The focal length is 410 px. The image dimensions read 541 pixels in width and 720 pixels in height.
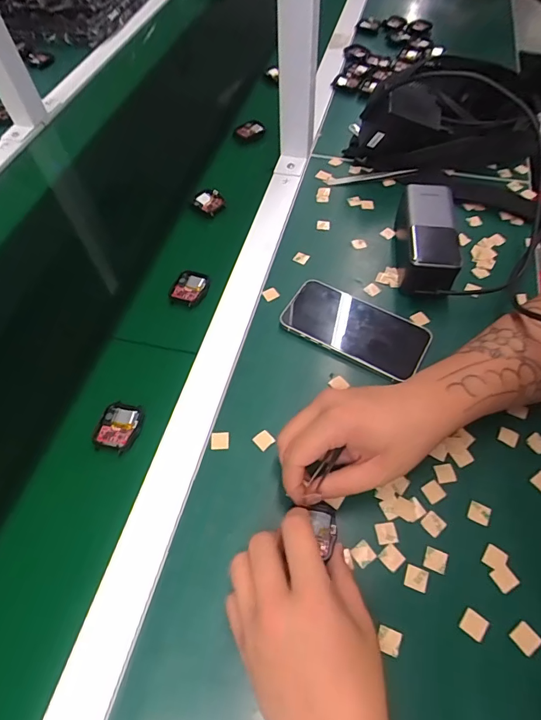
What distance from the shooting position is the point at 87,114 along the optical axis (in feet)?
2.362

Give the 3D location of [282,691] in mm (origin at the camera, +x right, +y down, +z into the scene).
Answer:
(7, 186, 233)

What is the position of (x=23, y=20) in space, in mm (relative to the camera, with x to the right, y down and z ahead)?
(-509, -699, 852)

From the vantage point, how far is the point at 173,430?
2.414 ft

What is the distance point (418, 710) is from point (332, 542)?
11.3 cm

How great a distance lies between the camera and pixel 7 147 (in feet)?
2.159

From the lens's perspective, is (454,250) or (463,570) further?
(454,250)

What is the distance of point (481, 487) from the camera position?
1.149 feet

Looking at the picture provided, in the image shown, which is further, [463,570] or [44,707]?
[44,707]

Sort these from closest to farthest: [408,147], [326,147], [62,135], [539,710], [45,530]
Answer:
1. [539,710]
2. [45,530]
3. [408,147]
4. [326,147]
5. [62,135]

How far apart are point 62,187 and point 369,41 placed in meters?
0.650

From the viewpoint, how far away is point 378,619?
301mm

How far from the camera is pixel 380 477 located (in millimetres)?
304

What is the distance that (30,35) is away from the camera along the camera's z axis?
0.854 meters

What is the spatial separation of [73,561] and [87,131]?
0.698 metres

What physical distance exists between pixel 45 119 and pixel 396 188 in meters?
0.584

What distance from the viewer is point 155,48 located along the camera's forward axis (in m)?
1.015

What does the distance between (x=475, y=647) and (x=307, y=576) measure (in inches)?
5.76

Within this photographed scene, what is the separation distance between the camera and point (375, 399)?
1.018 ft

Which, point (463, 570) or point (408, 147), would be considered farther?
point (408, 147)

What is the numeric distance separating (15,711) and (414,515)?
0.382 m

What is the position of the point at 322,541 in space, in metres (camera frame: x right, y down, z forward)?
(0.040, 0.140, 0.319)

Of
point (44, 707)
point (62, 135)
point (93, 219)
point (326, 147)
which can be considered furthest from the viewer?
point (93, 219)
